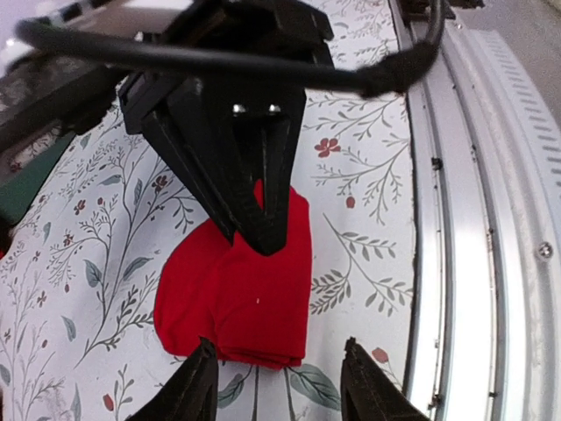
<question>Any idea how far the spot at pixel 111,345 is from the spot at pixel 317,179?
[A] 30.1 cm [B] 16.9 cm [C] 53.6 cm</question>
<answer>[B]</answer>
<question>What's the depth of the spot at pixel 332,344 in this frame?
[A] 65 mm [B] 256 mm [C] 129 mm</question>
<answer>[C]</answer>
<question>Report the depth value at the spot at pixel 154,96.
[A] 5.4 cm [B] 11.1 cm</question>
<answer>[B]</answer>
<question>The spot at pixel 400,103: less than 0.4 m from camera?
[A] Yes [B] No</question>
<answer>[A]</answer>
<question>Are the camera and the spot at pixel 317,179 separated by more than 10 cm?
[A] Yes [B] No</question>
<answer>[A]</answer>
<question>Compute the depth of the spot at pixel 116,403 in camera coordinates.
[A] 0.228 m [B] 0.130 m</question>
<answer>[B]</answer>
